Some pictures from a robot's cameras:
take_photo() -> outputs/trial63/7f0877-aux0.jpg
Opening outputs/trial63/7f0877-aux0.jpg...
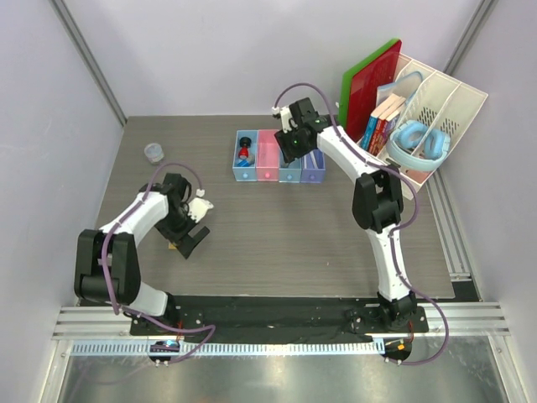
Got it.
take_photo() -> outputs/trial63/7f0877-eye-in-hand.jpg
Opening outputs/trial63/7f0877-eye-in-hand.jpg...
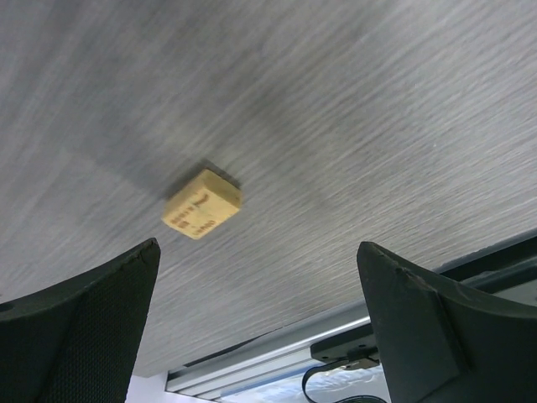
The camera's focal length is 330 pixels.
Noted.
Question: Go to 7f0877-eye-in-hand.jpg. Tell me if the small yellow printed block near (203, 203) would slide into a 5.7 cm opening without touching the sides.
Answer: Yes.

